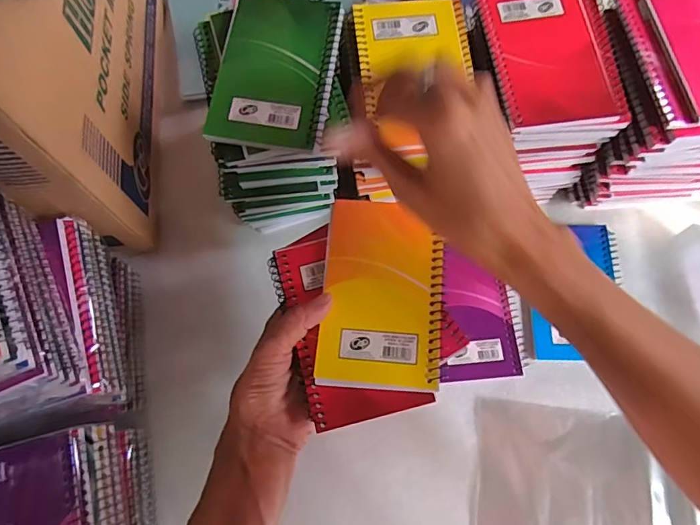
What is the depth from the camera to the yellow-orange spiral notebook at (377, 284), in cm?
33.3
